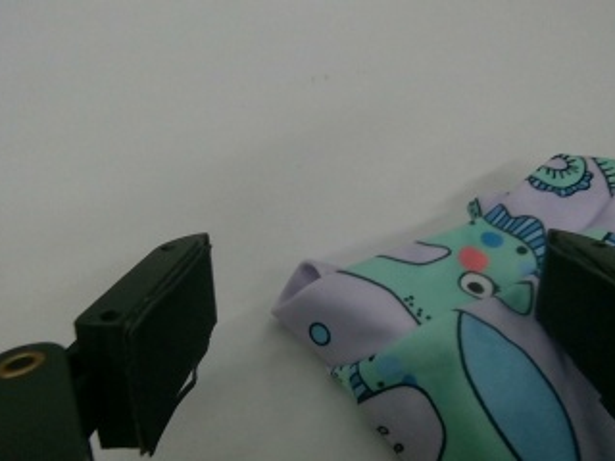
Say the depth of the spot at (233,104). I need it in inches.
7.0
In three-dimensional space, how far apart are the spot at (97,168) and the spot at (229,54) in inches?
3.2
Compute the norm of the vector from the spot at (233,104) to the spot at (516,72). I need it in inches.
5.3
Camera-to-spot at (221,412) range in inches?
4.5
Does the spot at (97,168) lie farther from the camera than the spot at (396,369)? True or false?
true
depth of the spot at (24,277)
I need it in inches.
5.3
